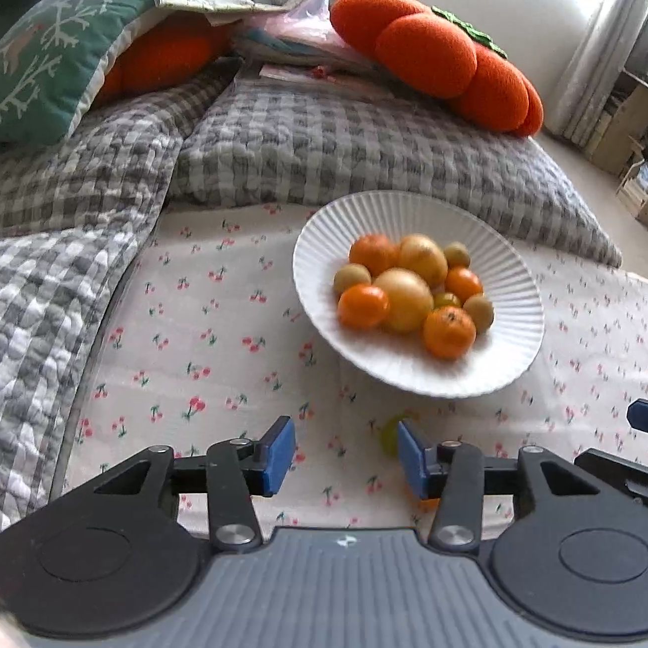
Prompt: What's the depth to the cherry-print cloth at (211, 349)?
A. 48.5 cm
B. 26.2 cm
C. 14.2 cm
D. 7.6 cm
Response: B. 26.2 cm

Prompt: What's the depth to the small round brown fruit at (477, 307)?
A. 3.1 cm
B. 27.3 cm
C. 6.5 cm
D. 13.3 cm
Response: B. 27.3 cm

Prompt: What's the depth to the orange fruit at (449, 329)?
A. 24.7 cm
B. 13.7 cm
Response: A. 24.7 cm

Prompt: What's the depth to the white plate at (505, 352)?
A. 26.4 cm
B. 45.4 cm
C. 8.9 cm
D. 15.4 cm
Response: A. 26.4 cm

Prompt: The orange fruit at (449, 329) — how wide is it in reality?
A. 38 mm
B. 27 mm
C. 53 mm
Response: A. 38 mm

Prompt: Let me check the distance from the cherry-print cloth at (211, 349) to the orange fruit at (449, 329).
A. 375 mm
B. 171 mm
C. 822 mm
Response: B. 171 mm

